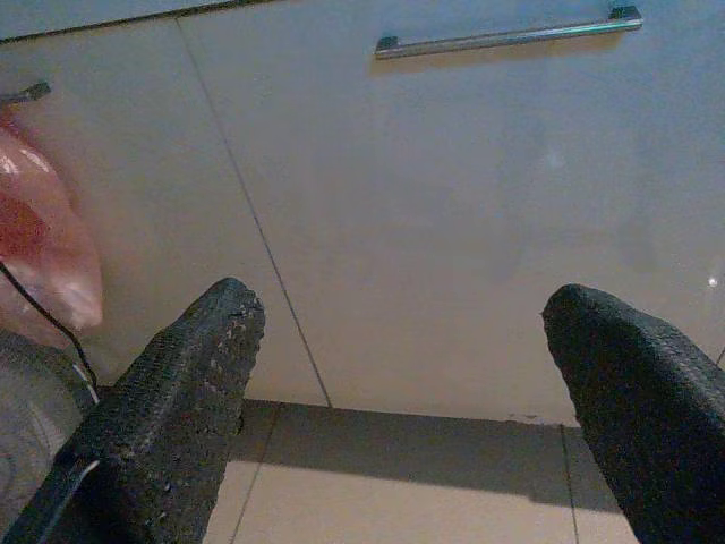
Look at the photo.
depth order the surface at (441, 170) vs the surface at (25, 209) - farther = the surface at (25, 209)
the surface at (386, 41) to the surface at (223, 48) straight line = 0.153 metres
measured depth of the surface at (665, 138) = 0.394 metres
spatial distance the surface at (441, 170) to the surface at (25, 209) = 0.493 metres
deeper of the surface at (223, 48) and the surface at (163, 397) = the surface at (223, 48)
